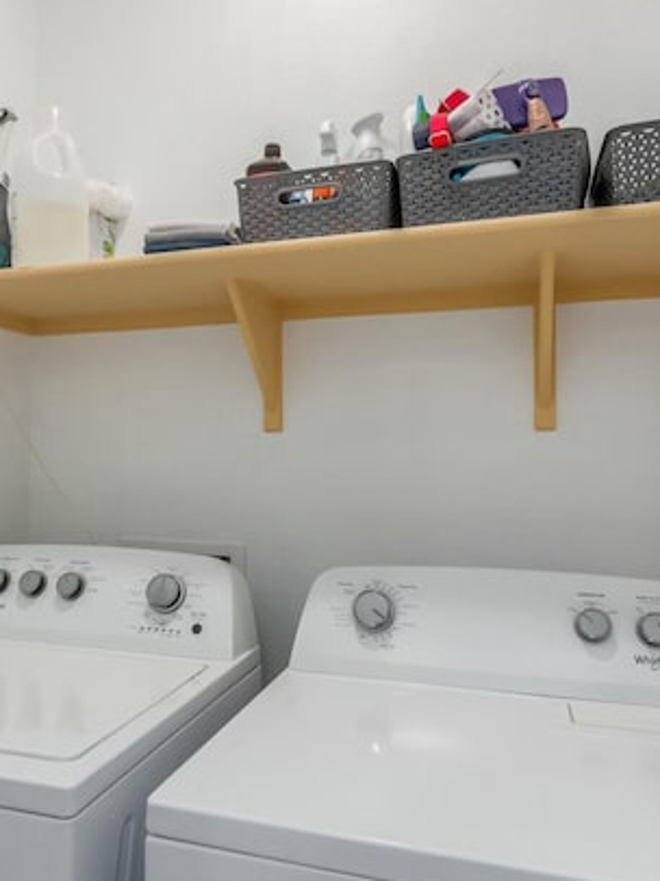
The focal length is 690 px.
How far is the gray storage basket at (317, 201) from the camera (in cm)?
110.7
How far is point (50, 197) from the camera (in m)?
1.298
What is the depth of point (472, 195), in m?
1.003
